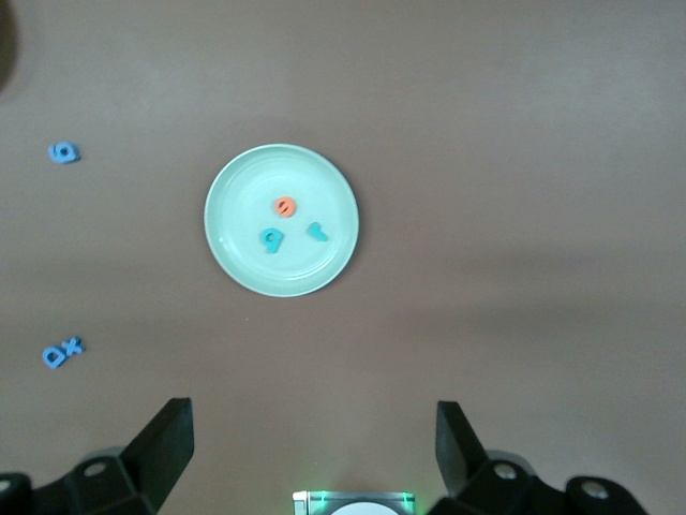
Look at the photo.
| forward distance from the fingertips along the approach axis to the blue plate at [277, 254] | 408 mm. |
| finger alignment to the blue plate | 79 mm left, 19 mm up. |
